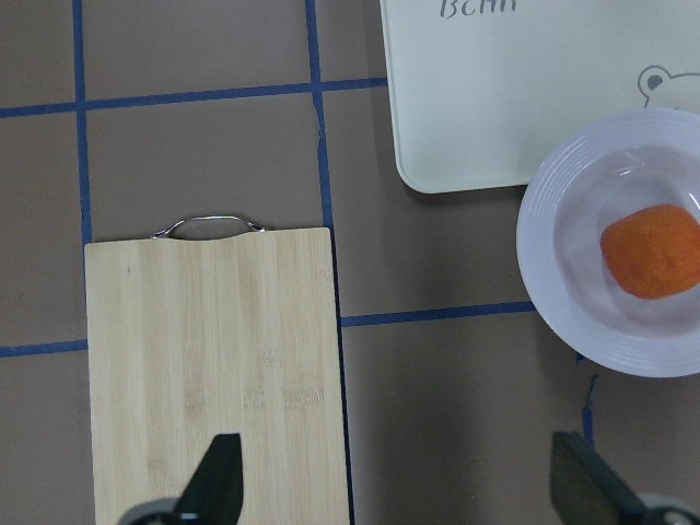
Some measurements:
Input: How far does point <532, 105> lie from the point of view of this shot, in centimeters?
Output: 52 cm.
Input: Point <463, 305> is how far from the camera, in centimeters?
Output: 51 cm.
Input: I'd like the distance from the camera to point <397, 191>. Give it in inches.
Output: 20 in.
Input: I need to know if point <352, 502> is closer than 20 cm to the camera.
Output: No.
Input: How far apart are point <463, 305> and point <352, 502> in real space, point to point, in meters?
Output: 0.22 m.
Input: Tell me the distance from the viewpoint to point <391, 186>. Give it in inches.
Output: 20 in.
